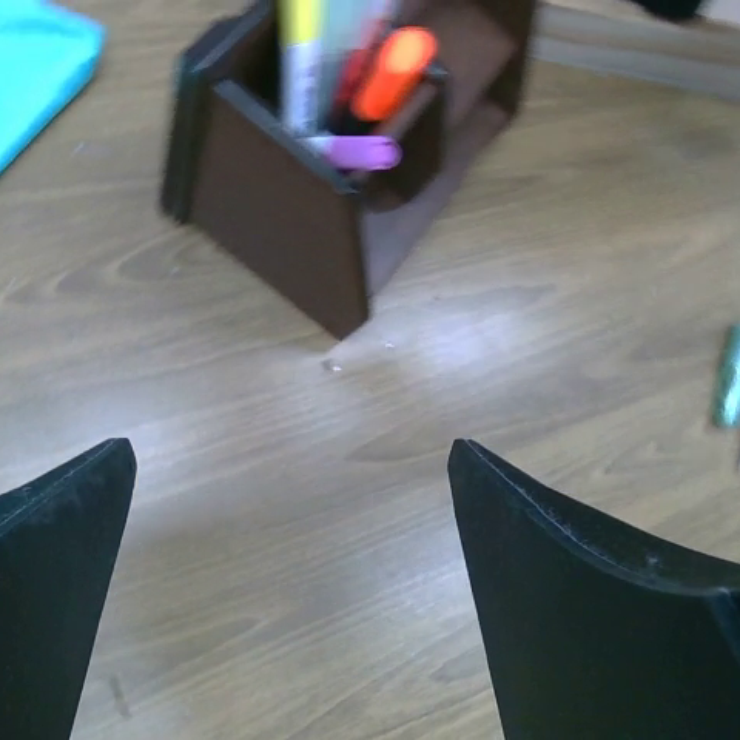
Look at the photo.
the organizer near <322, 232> forward offset from the gripper tips along the gripper's pointing direction ... 0.149 m
jaw tips to the pink marker near <350, 153> forward along the approach axis ... 0.139 m
gripper tip distance to the orange marker near <409, 50> ... 0.183 m
